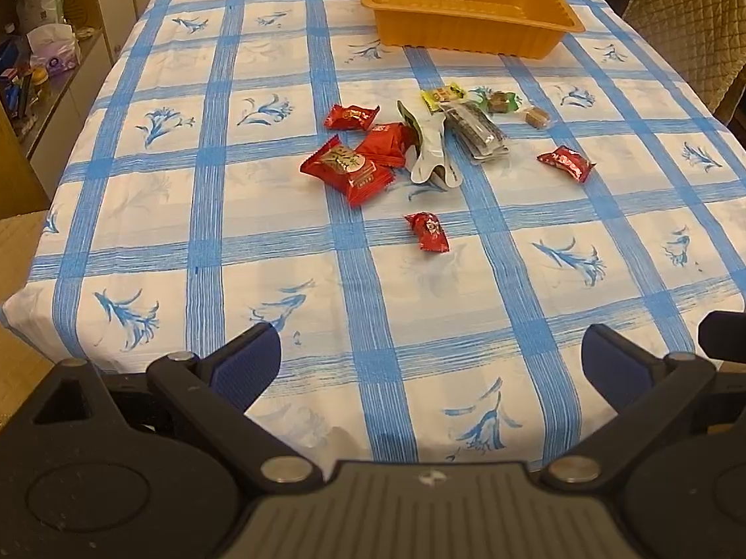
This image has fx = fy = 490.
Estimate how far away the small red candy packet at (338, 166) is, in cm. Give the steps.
Physical size ≈ 6.4 cm
Endpoints: (317, 151), (377, 193)
Size in pixels = sqrt((377 - 317)^2 + (193 - 151)^2) = 73 px
Depth = focal length * physical size / size in pixels = 490 * 6.4 / 73 = 43.0 cm
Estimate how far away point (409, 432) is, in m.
0.288
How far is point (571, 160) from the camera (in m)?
0.462
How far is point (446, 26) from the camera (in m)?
0.561
